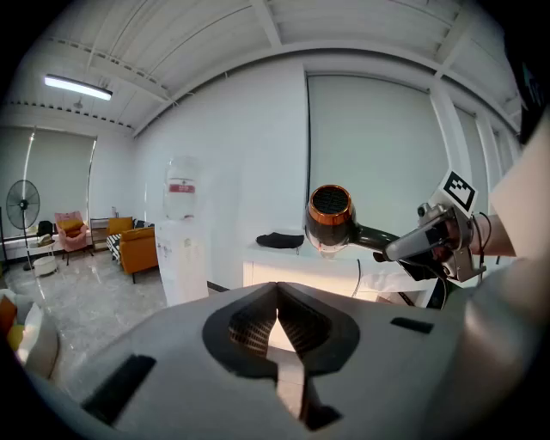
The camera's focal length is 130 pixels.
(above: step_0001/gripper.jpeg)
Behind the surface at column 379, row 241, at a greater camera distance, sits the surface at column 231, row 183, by 39 inches.
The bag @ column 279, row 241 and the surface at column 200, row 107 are 80 inches apart.
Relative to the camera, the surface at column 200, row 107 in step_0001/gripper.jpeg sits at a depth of 51 inches.
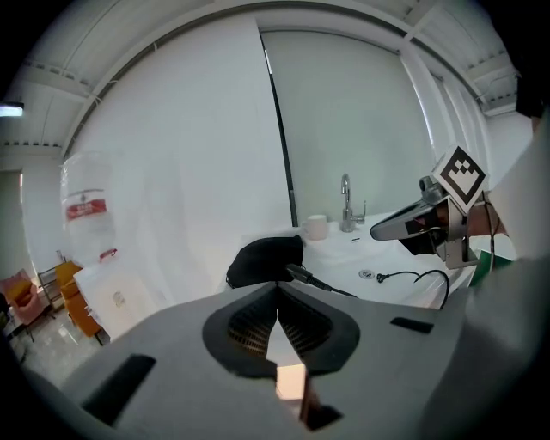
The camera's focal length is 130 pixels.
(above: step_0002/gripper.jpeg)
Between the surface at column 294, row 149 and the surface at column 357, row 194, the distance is 17 inches.
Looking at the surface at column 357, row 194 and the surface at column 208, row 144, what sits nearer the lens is the surface at column 208, row 144.
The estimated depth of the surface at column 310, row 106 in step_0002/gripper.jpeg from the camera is 23 inches.
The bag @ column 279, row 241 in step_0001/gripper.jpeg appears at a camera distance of 30 inches.
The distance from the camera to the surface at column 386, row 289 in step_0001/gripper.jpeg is 16 inches.
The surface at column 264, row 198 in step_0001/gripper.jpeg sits 41 inches from the camera.
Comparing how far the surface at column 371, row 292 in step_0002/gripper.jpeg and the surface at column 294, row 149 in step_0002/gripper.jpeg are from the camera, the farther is the surface at column 294, row 149 in step_0002/gripper.jpeg.
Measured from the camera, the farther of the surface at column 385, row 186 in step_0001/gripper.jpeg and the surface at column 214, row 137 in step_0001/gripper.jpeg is the surface at column 214, row 137 in step_0001/gripper.jpeg.
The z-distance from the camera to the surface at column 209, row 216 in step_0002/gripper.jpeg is 24 inches.
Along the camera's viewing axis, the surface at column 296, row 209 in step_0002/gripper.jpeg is 27 inches out.
